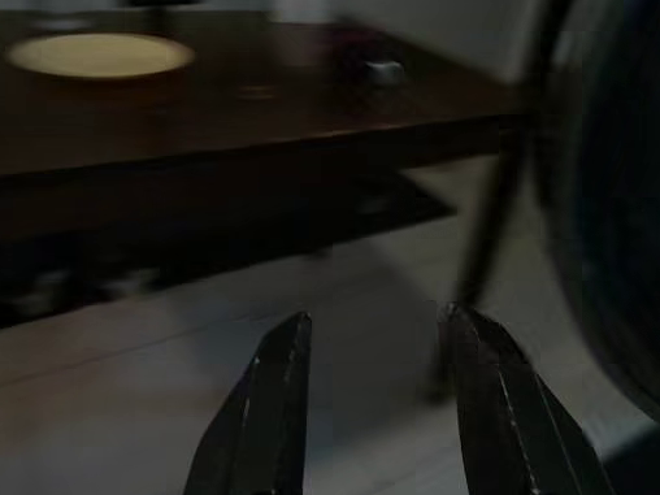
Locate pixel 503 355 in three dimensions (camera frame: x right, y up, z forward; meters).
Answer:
(0.029, -0.018, 0.089)

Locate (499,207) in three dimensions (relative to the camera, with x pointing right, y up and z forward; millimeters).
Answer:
(266, 63, 829)

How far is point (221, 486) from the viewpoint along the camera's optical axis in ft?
0.222

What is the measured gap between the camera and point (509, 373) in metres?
0.083

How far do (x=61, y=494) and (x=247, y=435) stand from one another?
3.323 ft

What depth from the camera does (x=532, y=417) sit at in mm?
75

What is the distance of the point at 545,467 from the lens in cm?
6.8

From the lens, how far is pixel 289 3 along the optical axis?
1.017 meters

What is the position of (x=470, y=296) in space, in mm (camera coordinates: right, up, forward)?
(244, -86, 914)

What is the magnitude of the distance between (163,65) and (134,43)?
9.6cm

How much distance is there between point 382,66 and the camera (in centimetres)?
74.8

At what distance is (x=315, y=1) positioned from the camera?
101.5cm

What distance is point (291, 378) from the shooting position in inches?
3.36

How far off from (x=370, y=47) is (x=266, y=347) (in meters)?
0.742

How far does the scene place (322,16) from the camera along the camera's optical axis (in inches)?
40.33

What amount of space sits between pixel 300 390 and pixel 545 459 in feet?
0.129
